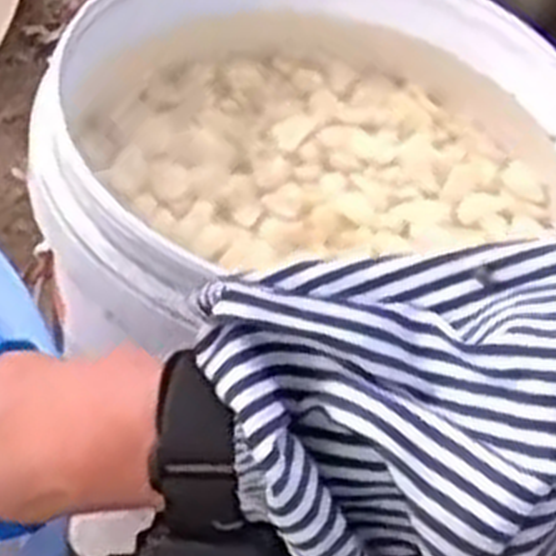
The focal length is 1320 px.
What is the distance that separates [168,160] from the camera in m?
0.79

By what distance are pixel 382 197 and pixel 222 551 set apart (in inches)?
16.69

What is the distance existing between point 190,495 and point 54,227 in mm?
322

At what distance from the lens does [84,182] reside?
65.2 centimetres

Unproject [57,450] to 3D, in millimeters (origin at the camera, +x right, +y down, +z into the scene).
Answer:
(-63, 49, 378)

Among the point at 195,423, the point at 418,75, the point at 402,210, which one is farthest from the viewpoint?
the point at 418,75

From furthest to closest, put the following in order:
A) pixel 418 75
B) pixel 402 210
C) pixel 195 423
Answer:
pixel 418 75 > pixel 402 210 > pixel 195 423

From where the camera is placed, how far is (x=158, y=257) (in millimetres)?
630

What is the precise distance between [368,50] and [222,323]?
1.747 ft

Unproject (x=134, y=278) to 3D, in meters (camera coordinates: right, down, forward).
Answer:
(-0.070, 0.000, 0.640)

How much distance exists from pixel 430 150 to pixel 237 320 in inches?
18.83

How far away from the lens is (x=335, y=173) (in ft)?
2.57

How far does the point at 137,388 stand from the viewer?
384 millimetres

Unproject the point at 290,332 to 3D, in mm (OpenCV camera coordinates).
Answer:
(3, 14, 351)

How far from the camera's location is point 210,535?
0.38 meters

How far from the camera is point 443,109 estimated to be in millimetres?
843

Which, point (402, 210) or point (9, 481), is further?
point (402, 210)

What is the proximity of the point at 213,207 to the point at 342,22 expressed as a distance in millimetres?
162

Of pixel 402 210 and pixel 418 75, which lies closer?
pixel 402 210

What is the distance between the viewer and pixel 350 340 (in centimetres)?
35.4

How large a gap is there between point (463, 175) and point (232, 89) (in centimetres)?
15.6

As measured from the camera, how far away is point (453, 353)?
35.8 centimetres
